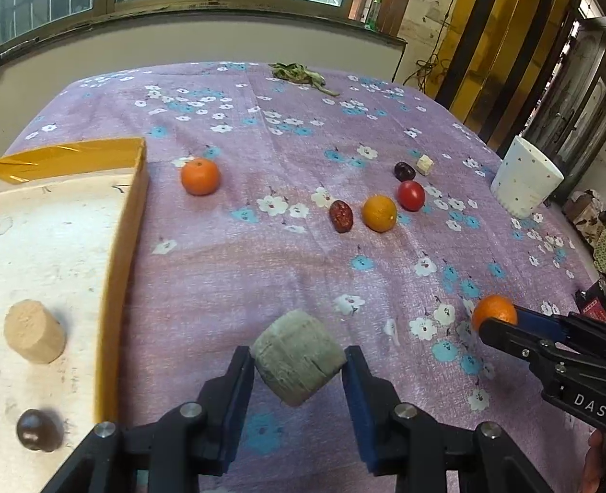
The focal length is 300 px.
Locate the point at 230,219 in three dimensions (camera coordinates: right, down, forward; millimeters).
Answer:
(-59, -22, 234)

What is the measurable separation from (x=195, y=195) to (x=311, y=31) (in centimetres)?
121.7

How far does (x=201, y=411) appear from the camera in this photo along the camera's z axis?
70 mm

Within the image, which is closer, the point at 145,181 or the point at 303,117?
the point at 145,181

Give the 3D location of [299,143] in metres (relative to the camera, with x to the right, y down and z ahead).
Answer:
(-0.004, -0.124, 0.341)

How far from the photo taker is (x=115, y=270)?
0.481ft

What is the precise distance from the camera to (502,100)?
1108 mm

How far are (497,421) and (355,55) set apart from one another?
1.472 meters

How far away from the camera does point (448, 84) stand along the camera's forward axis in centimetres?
124.5

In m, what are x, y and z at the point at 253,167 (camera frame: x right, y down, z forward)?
(-0.047, -0.076, 0.274)

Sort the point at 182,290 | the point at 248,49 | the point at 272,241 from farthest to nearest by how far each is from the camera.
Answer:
the point at 248,49
the point at 272,241
the point at 182,290

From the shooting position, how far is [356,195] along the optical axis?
0.291 meters

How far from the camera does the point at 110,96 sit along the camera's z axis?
0.361 metres

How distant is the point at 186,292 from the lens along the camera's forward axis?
18.5cm

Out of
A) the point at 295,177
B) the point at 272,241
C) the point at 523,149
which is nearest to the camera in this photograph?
the point at 272,241

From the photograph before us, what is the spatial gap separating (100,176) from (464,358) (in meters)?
0.367

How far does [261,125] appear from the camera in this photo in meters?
0.355

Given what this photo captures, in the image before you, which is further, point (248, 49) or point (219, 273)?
point (248, 49)

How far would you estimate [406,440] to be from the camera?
6.3 centimetres

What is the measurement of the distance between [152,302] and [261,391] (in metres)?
0.092

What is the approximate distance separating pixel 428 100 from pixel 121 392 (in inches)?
33.26

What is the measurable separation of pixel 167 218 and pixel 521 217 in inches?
18.84

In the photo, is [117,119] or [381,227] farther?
[117,119]
